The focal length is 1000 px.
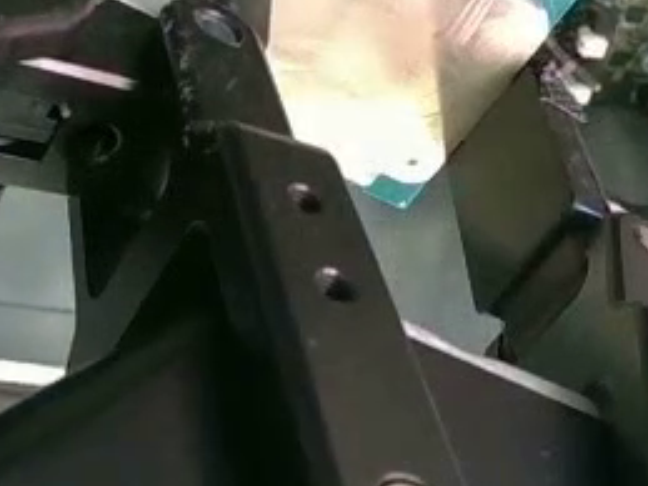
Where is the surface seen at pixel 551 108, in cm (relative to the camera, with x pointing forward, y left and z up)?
(14.1, -3.3, 1.9)

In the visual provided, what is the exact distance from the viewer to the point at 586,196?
127mm

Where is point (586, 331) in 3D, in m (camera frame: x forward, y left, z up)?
(0.109, -0.028, -0.009)

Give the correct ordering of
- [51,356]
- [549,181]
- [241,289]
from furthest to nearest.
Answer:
1. [51,356]
2. [549,181]
3. [241,289]

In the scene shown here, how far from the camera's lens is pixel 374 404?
7.1cm

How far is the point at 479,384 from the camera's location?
89 millimetres

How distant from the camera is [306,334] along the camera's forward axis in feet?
0.241

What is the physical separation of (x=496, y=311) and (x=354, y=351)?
0.201 feet

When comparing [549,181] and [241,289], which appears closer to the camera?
[241,289]

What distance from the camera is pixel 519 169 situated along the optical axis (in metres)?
0.140

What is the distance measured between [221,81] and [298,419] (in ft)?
0.145

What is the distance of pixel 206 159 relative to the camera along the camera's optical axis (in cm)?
9.1

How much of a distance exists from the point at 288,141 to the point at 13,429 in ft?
0.127

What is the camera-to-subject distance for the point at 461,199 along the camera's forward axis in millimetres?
152

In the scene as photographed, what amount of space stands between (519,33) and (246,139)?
6.7 centimetres

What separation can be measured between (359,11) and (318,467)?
0.089m

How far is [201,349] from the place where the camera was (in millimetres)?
78

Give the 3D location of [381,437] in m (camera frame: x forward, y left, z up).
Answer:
(0.069, -0.004, -0.013)

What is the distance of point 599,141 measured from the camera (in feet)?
1.146

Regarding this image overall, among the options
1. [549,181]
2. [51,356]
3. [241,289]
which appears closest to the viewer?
[241,289]
